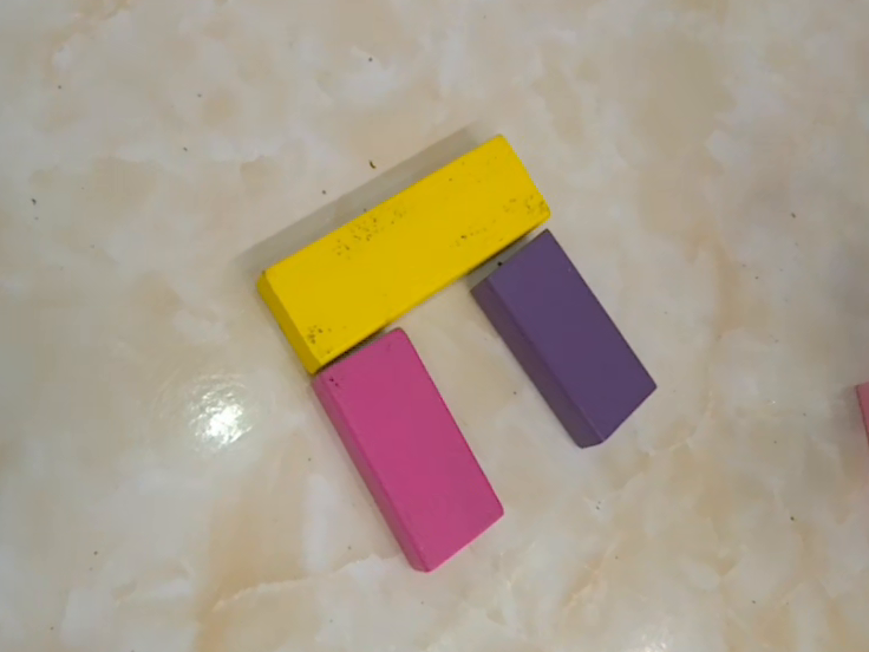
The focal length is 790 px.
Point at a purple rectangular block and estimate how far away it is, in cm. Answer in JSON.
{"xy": [538, 300], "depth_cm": 24.5}
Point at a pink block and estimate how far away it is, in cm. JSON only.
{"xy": [429, 487], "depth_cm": 22.0}
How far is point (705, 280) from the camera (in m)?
0.287
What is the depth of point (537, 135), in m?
0.275
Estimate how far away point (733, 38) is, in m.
0.316
